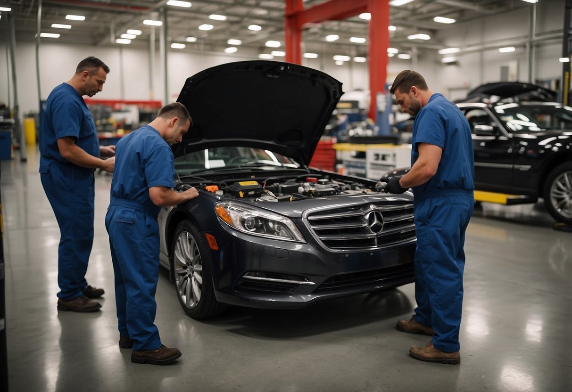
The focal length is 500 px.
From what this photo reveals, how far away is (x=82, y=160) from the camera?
336 centimetres

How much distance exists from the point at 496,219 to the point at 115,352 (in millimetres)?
5698

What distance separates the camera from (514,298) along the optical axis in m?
3.68

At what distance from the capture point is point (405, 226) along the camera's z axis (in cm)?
327

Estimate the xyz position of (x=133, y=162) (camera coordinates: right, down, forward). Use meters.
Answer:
(-0.78, -0.17, 2.57)

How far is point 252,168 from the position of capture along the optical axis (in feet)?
13.7

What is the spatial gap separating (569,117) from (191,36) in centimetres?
2241

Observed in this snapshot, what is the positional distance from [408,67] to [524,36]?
9.63 metres

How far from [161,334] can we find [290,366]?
2.98 feet

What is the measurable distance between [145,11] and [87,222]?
16.7 metres

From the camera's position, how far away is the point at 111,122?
16594mm

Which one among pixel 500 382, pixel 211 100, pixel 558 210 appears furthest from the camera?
pixel 558 210

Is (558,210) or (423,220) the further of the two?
(558,210)

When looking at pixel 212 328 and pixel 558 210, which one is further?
pixel 558 210

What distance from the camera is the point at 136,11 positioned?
59.4 feet

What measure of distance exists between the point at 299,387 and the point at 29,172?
12531 mm

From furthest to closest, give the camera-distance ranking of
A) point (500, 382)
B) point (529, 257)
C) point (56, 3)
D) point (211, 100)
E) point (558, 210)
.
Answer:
point (56, 3)
point (558, 210)
point (529, 257)
point (211, 100)
point (500, 382)

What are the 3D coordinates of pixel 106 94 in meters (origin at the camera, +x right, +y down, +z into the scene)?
(-9.64, -5.44, 26.84)

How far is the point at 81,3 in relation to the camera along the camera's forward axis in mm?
17047

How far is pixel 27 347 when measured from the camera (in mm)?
2885

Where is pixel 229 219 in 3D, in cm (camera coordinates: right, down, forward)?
(-33, 14, 295)

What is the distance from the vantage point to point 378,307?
139 inches

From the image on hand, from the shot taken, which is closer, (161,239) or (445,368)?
(445,368)
